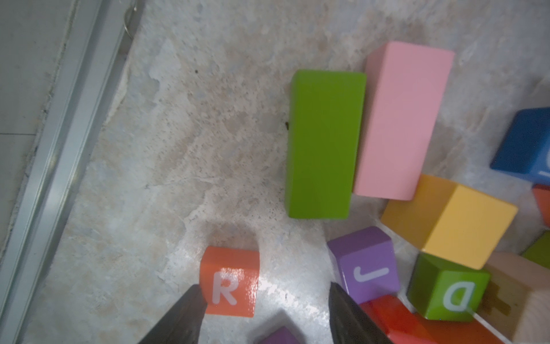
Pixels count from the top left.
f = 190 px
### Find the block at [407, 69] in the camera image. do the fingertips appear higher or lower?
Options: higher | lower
lower

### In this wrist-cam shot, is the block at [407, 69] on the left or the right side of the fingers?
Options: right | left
right

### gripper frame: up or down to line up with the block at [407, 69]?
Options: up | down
up

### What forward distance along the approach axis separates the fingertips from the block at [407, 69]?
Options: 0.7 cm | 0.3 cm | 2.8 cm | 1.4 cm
2.8 cm

